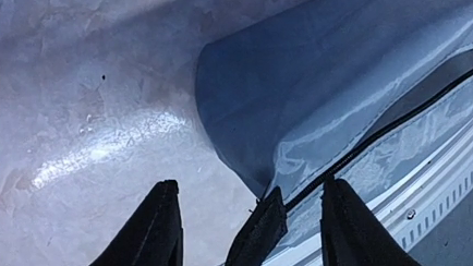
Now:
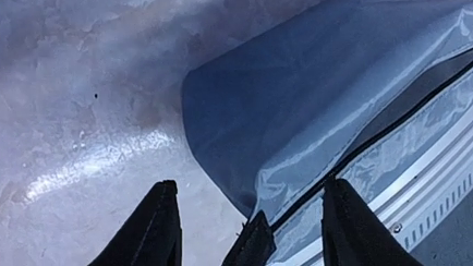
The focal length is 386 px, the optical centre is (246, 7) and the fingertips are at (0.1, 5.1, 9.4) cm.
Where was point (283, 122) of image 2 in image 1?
[305, 95]
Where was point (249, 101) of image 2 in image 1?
[267, 77]
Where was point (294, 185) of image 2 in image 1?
[313, 163]
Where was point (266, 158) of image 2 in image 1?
[286, 130]
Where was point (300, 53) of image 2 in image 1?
[320, 32]
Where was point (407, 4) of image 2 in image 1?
out of view
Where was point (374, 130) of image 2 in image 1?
[396, 113]
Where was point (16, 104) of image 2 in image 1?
[21, 86]
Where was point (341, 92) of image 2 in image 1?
[366, 69]
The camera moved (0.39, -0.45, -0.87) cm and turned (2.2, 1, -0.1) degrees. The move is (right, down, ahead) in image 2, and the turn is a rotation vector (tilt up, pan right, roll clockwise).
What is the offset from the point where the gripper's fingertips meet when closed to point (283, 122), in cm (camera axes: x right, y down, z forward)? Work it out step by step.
Match in image 1: (305, 95)
Lens distortion: too large to triangulate
Estimated depth ≈ 15.4 cm
Right of the camera ≈ 1.5 cm
Down from the camera ≈ 4.8 cm
Offset = (right, down, depth) - fingertips = (1.5, 4.8, 15.4) - (0.1, 5.1, 9.4) = (1.4, -0.3, 6.0) cm
Would closing now pinch that exact spot? no
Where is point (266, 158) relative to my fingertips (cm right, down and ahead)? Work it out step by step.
Match in image 1: (286, 130)
Lens distortion: small
Corrected for the turn = (286, 130) rotated by (-2.2, -1, 0.1) degrees = (279, 146)
Parallax in x = 279 - 266 = 13 px
Pixels from centre = 279 - 246 = 33 px
Depth = (focal length · move right - pixels from centre · move ahead) / parallax = (386 · 0.39 - 33 · (-0.87)) / 13 = (150.54 - (-28.71)) / 13 = 179.25 / 13 = 13.8 cm
Right of the camera ≈ 0.8 cm
Down from the camera ≈ 5.7 cm
Offset = (right, down, depth) - fingertips = (0.8, 5.7, 13.8) - (0.1, 5.1, 9.4) = (0.7, 0.6, 4.4) cm
Would closing now pinch that exact spot? no
